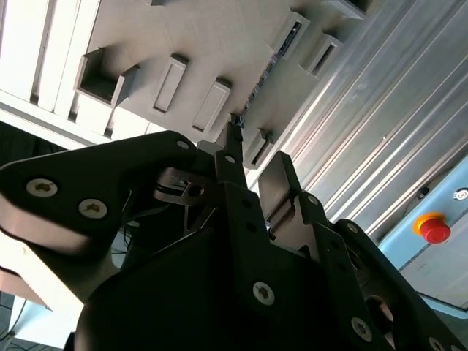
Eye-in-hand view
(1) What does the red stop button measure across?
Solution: 0.031 metres
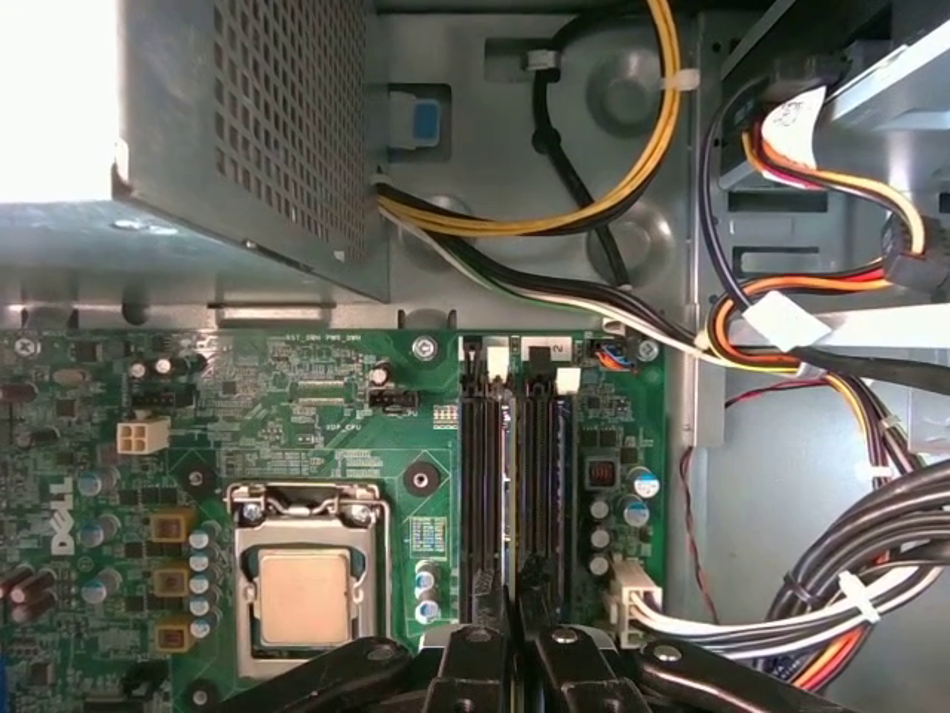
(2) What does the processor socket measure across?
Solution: 0.030 metres
